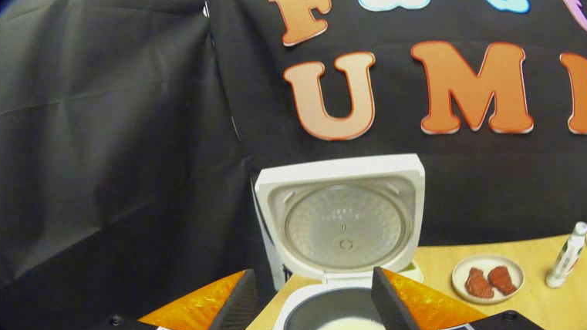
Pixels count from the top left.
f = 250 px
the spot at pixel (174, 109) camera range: 74.3 cm
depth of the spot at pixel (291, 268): 40.8 cm
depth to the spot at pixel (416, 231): 32.0 cm
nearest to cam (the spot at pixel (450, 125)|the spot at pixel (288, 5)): The spot at pixel (450, 125)
